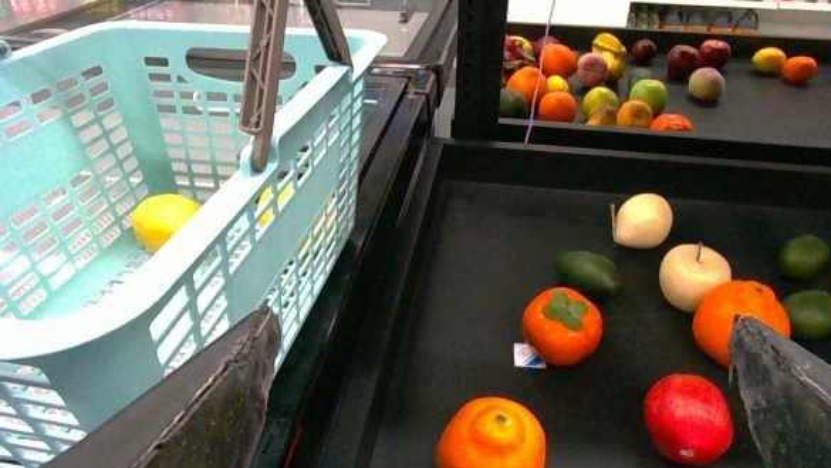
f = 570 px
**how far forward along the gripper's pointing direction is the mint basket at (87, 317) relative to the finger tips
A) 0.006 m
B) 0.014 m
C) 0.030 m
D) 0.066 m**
D

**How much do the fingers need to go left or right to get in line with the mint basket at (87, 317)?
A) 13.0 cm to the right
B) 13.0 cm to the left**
B

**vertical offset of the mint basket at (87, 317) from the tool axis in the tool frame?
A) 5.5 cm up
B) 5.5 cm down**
B

